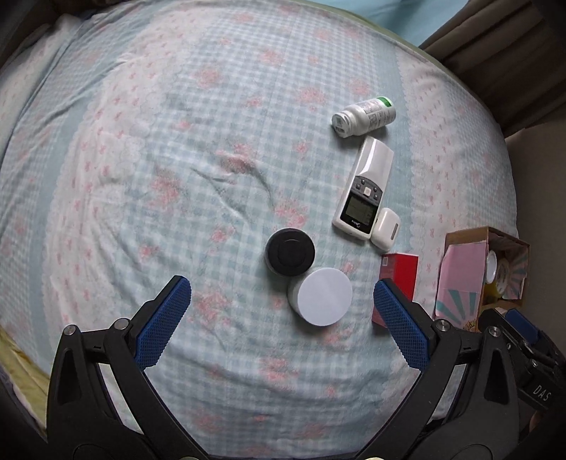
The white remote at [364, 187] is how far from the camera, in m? 0.288m
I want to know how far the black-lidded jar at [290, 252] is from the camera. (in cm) 22.6cm
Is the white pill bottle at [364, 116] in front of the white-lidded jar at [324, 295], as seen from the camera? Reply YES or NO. NO
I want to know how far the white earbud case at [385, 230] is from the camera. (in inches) 11.1in
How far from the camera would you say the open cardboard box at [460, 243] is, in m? 0.284m
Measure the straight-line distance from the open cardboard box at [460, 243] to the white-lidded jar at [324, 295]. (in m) 0.270m
